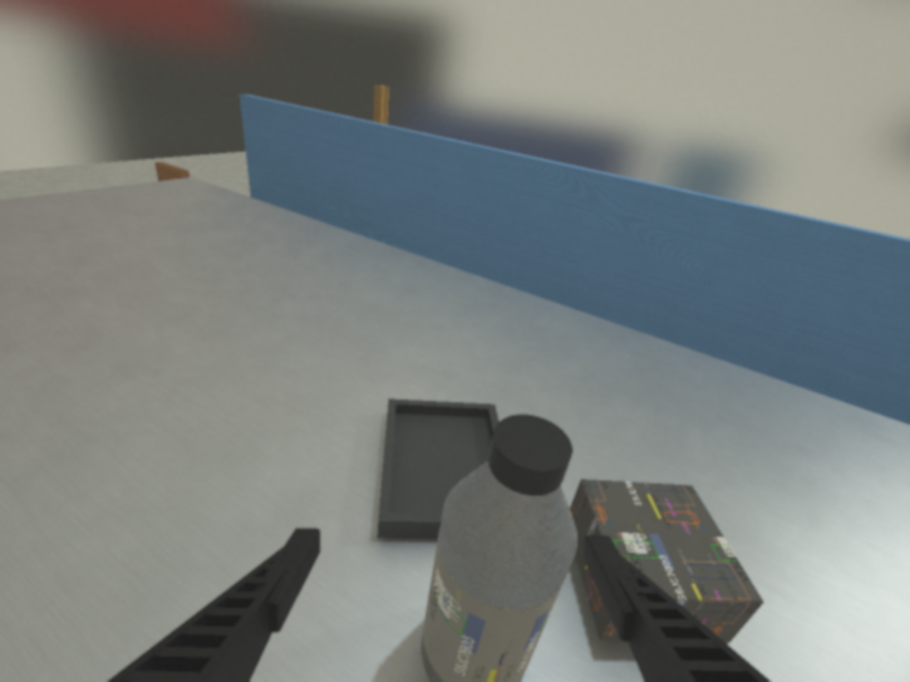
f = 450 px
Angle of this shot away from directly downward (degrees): 59
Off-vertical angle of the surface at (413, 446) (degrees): 90
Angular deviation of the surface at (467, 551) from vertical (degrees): 27
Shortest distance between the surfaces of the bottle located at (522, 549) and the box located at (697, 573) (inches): 1.7
